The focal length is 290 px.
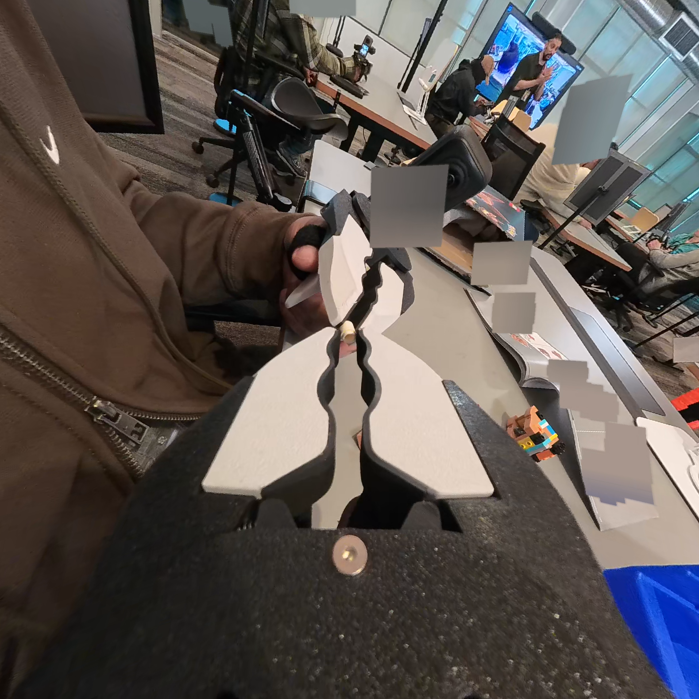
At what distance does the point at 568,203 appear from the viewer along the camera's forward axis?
1772 mm

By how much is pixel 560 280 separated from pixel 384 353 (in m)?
0.860

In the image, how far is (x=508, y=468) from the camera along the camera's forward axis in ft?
0.227

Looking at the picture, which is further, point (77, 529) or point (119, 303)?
point (119, 303)

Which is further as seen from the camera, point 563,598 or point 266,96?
point 266,96

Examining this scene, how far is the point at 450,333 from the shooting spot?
39.5cm

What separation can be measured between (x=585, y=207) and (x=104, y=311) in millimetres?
2265

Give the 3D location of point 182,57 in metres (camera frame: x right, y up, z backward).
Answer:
(-1.645, 2.884, -2.896)

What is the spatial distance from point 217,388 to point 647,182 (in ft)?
24.731

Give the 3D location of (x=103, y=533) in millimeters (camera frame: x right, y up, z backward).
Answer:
(-121, -91, -145)

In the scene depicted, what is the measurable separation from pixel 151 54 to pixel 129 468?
0.657 meters

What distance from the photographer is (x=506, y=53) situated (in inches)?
175.78

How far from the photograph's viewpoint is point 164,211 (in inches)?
10.85

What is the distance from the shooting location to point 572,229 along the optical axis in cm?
216.7

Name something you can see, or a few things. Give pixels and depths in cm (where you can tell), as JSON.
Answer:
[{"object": "small colourful lego build", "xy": [535, 435], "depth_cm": 29.2}, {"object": "open booklet", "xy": [537, 351]}, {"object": "blue bin", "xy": [659, 621], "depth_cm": 19.6}]

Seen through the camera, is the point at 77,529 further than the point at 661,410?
No

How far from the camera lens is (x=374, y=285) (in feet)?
0.630

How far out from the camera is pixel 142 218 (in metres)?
0.271
